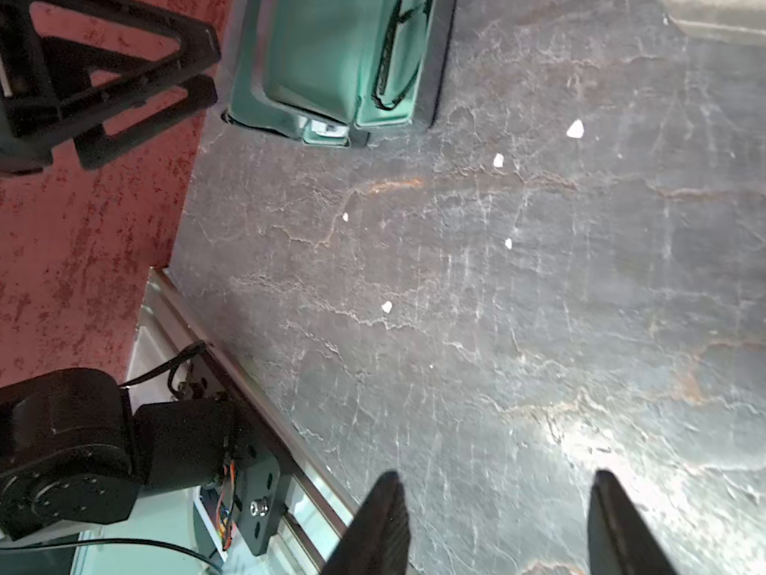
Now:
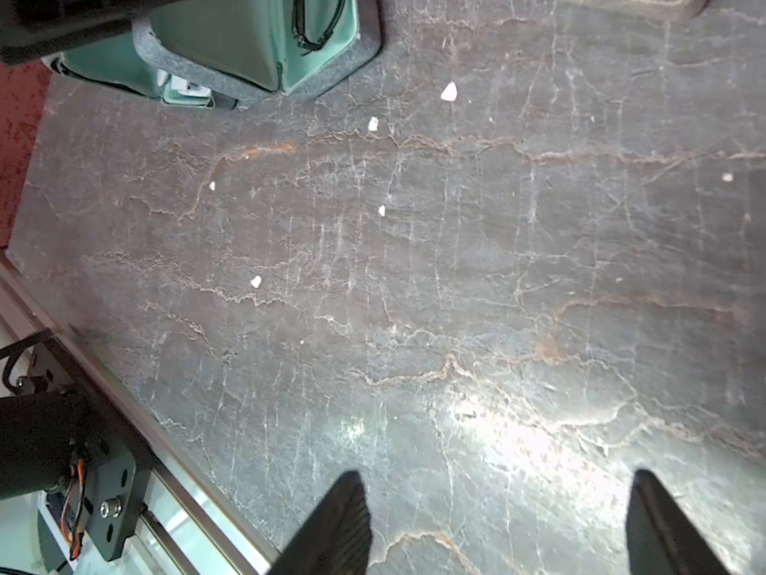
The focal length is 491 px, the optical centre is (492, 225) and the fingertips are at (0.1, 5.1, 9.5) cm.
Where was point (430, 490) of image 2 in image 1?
[563, 522]
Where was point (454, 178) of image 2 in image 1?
[582, 213]
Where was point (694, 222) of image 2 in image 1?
out of view
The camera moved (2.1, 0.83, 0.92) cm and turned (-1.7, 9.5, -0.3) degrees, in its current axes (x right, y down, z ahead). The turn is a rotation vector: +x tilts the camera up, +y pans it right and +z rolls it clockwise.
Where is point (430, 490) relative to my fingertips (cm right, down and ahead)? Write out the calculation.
Match in image 1: (563, 522)
Lens distortion: small
With the camera's turn undone = (563, 522) rotated by (1.7, -9.5, 0.3) degrees = (479, 500)
Shift in x = 479 - 430 = 49 px
Pixels from centre = 479 - 492 = -13 px
Depth = (focal length × move right - pixels from centre × move ahead) / shift = (491 × 2.1 - (-13) × 0.92) / 49 = (1031.1 - (-11.96)) / 49 = 1043.06 / 49 = 21.3 cm
Right of the camera ≈ -2.7 cm
Down from the camera ≈ 10.8 cm
Offset = (right, down, depth) - fingertips = (-2.7, 10.8, 21.3) - (0.1, 5.1, 9.5) = (-2.8, 5.7, 11.8) cm
Between the fingers? no
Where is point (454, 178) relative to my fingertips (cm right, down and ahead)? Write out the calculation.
Match in image 1: (582, 213)
Lens distortion: small
With the camera's turn undone = (582, 213) rotated by (1.7, -9.5, 0.3) degrees = (500, 199)
Shift in x = 500 - 454 = 46 px
Pixels from centre = 500 - 492 = 8 px
Depth = (focal length × move right - pixels from centre × move ahead) / shift = (491 × 2.1 - 8 × 0.92) / 46 = (1031.1 - 7.36) / 46 = 1023.74 / 46 = 22.3 cm
Right of the camera = (x - centre x) × depth / focal length = (454 - 492) × 22.3 / 491 = -1.7 cm
Down from the camera = (y - centre y) × depth / focal length = (178 - 225) × 22.3 / 491 = -2.1 cm
Offset = (right, down, depth) - fingertips = (-1.7, -2.1, 22.3) - (0.1, 5.1, 9.5) = (-1.8, -7.2, 12.8) cm
Between the fingers? no
